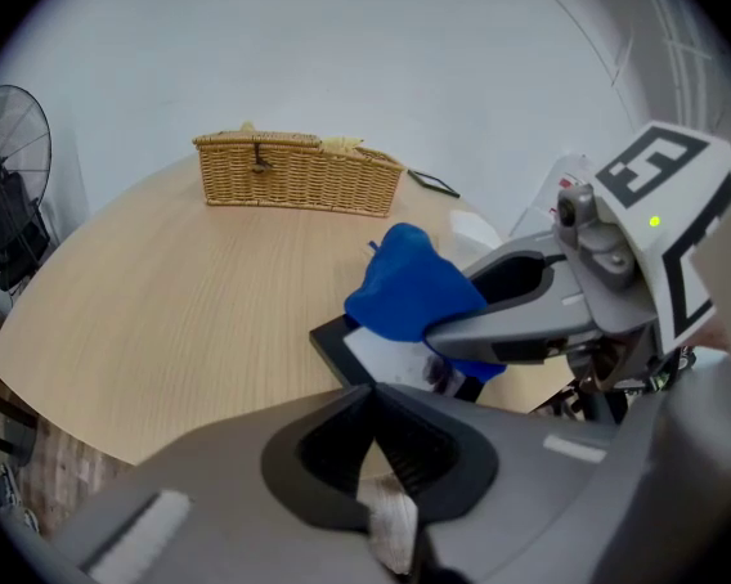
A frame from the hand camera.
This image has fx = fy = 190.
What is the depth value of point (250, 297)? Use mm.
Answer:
approximately 149 millimeters
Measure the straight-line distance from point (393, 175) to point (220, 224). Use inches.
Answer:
approximately 9.9 inches
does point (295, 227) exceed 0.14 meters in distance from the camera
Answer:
yep
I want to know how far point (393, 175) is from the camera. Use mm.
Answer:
approximately 269 millimeters
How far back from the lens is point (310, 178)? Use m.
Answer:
approximately 0.247 meters
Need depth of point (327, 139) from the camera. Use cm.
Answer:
approximately 30.0 centimeters
